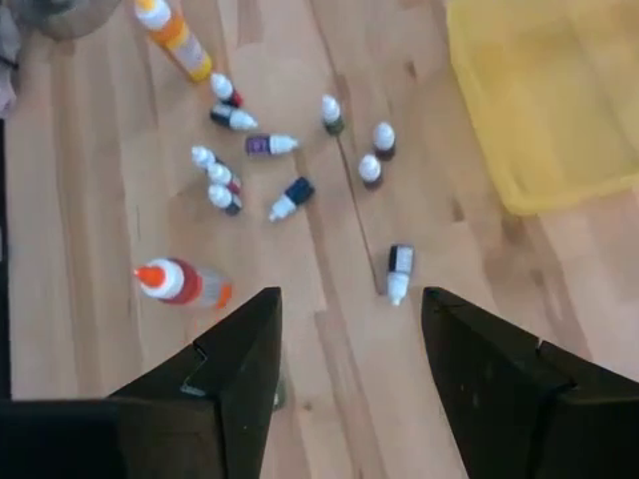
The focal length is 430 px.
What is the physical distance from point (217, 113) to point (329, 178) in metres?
0.127

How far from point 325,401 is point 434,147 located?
238 millimetres

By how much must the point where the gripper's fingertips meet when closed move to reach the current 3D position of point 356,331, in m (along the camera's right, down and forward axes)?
(0.020, 0.059, 0.253)

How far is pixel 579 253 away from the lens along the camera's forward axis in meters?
0.343

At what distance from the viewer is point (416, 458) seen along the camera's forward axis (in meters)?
0.333

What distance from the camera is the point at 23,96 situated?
495mm

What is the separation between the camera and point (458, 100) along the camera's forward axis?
1.282 feet

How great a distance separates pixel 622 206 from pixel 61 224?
51.9 cm

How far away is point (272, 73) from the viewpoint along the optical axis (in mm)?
436

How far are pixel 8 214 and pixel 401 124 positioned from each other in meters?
0.421

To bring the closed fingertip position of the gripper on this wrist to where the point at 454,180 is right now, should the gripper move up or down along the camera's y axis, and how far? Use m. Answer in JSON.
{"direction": "up", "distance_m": 0.069}

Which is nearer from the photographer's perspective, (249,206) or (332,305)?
(332,305)

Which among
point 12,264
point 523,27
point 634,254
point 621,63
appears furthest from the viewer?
point 12,264

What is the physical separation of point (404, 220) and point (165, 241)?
22.6 cm

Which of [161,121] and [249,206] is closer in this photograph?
[249,206]

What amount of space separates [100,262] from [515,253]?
383mm

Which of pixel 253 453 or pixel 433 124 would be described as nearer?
pixel 253 453

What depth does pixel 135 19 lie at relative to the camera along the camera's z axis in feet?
1.601

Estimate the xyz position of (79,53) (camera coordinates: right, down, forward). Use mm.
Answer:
(-277, -214, 493)

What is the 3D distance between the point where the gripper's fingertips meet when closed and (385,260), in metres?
0.266

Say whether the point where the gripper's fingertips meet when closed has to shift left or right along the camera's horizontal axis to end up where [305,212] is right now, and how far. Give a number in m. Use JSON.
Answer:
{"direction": "left", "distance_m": 0.023}

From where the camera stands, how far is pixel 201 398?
0.057m

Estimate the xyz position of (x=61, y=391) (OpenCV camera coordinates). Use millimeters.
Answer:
(-241, 143, 403)

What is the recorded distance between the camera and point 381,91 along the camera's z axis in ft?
1.337

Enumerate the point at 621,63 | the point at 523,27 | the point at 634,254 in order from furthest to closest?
the point at 523,27
the point at 621,63
the point at 634,254

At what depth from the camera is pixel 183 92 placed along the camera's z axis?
0.452m

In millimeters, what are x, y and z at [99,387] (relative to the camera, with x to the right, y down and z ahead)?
(-203, 137, 397)
